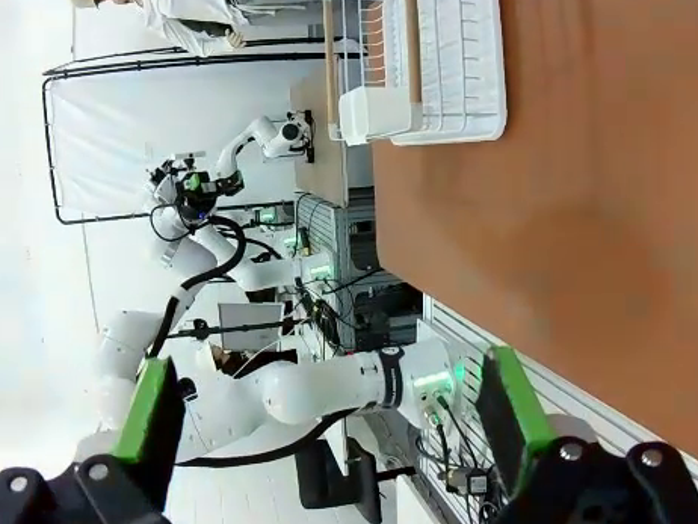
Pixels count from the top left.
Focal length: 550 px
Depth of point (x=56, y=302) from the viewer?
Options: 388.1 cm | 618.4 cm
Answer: 388.1 cm
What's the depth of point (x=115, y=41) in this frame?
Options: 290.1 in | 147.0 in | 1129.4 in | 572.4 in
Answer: 147.0 in
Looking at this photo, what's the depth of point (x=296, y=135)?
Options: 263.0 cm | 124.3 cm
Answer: 263.0 cm
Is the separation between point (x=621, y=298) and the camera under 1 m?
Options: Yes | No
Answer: Yes
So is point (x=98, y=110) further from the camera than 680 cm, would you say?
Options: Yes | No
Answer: No
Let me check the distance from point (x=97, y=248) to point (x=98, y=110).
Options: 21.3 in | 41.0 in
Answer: 41.0 in
